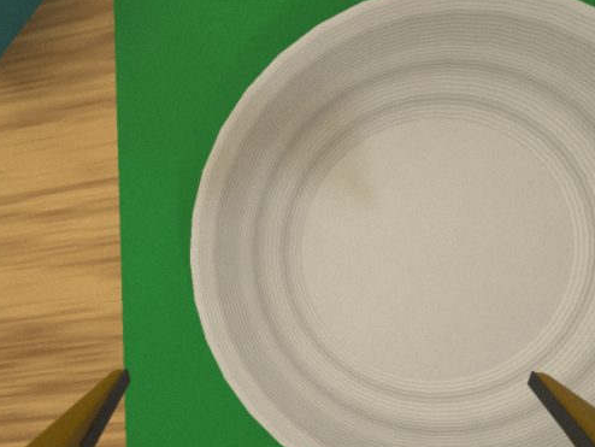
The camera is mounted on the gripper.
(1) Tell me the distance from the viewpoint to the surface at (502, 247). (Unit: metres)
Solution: roughly 0.15 m
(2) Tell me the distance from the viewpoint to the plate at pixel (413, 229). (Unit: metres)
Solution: roughly 0.15 m
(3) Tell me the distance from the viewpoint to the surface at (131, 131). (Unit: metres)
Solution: roughly 0.16 m
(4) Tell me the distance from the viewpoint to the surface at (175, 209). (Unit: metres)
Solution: roughly 0.17 m
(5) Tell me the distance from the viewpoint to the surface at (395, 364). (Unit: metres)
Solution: roughly 0.16 m
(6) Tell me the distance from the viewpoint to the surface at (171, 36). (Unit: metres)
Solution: roughly 0.16 m
